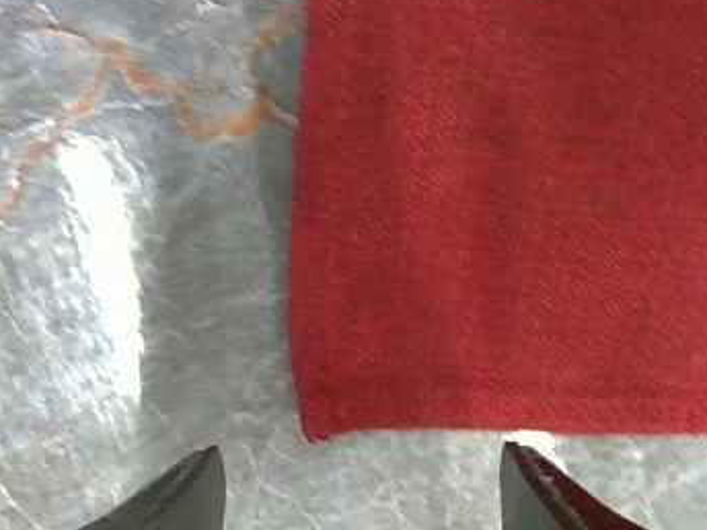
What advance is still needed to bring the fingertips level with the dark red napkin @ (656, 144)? 2.0in more.
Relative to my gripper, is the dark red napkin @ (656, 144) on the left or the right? Right for the dark red napkin @ (656, 144).
